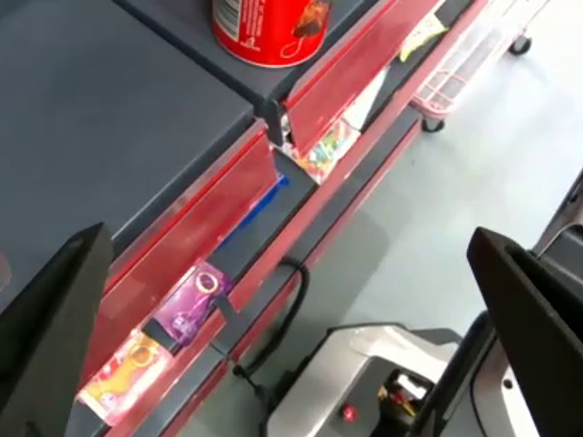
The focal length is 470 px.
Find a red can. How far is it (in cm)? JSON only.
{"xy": [269, 30], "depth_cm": 24.0}
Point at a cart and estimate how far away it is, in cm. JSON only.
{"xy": [495, 36], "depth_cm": 145.4}
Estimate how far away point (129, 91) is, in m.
0.245
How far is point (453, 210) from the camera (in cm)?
136.9
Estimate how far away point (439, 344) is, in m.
1.033
